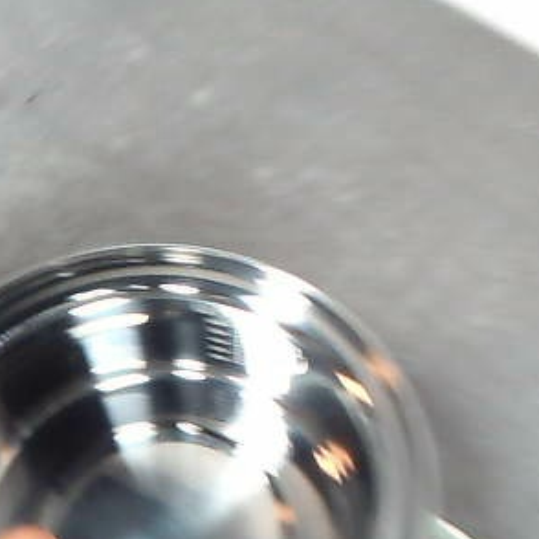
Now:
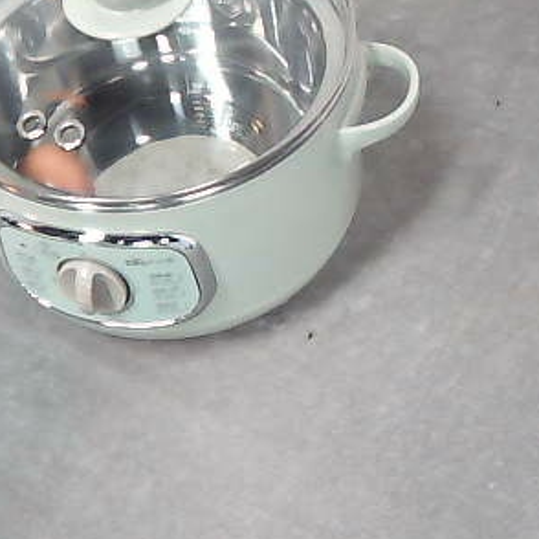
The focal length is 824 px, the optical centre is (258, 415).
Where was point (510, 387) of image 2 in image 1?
out of view
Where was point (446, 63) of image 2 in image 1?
[523, 405]
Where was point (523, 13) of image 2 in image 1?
out of view
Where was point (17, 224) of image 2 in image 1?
out of view
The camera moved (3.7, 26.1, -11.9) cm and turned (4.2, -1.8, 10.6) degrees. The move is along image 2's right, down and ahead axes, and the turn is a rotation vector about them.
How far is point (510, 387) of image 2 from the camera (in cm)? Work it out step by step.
Match in image 1: out of view, so can't triangulate
Depth by eye ~ 49.1 cm
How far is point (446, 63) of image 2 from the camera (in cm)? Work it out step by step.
Match in image 1: (523, 405)
Lens distortion: small
Without the rotation = (523, 405) rotated by (-4.2, 1.8, -10.6) degrees = (551, 414)
Disparity in y = 414 - 63 = 351 px
Pixels from centre = 414 - 415 = -1 px
Depth = (focal length * move down - pixels from centre * move ahead) / disparity = (824 * 26.1 - (-1) * (-11.9)) / 351 = (21506.4 - 11.9) / 351 = 21494.5 / 351 = 61.2 cm
